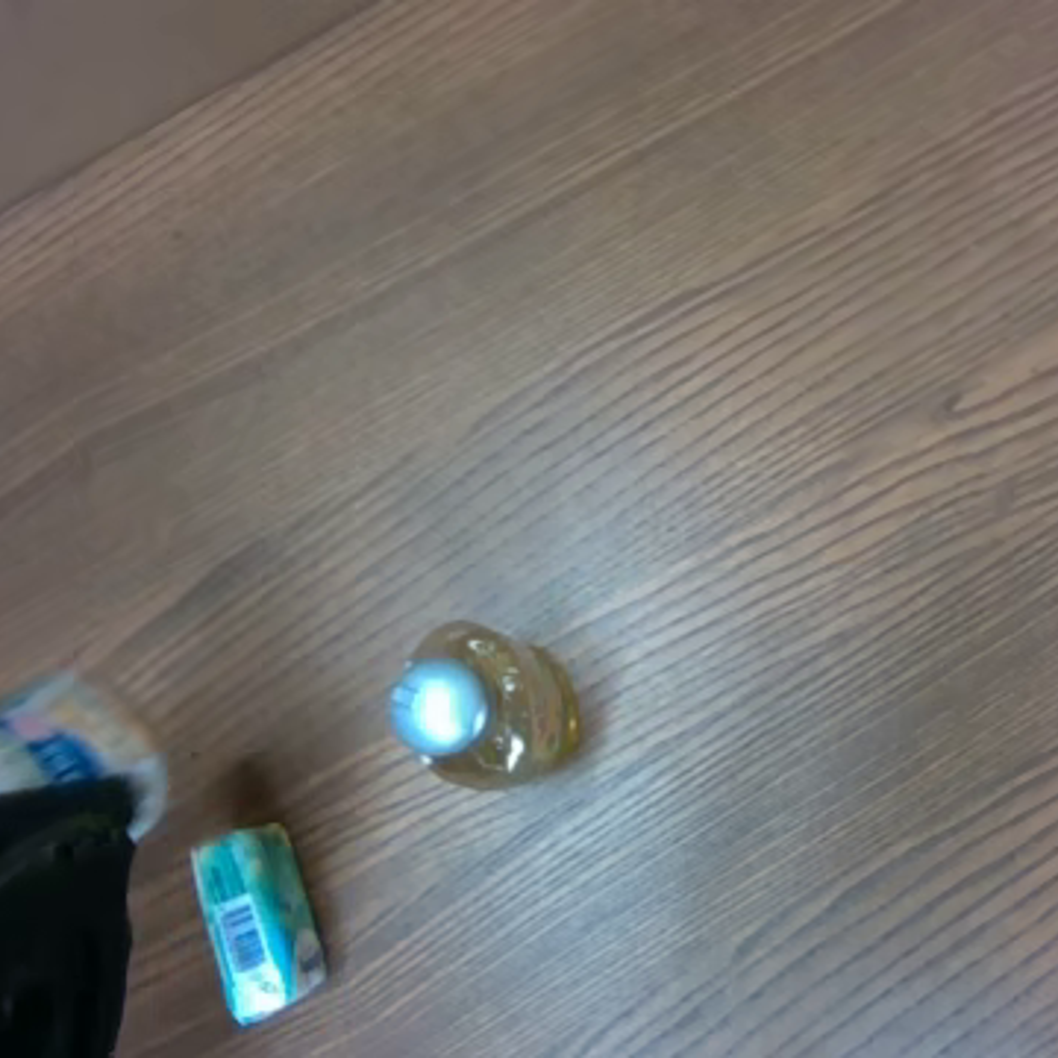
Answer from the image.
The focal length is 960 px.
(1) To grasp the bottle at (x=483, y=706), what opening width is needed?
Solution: ~6.3 cm.
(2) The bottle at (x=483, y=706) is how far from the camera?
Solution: ~37.1 cm.
